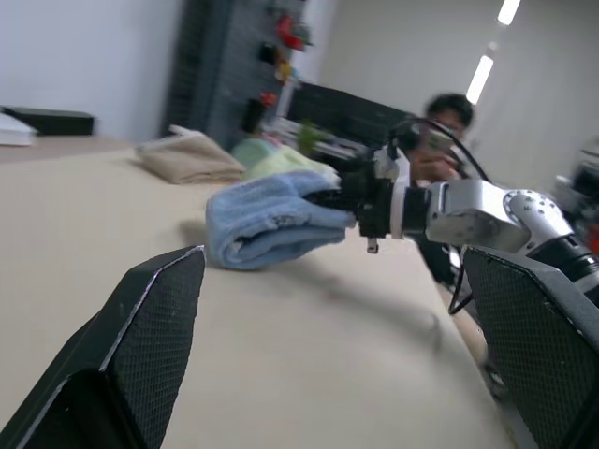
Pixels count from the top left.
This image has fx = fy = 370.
The towel seen at (272, 225) — depth?
A) 1705 millimetres
B) 790 millimetres
C) 366 millimetres
C)
The table seen at (374, 346) from the towel seen at (272, 225), distance?
A) 147 millimetres
B) 236 millimetres
C) 378 millimetres
D) 605 millimetres
A)
Check whether the distance from the camera to the surface at (281, 257) exceeds 500 millimetres.
A) Yes
B) No
B)
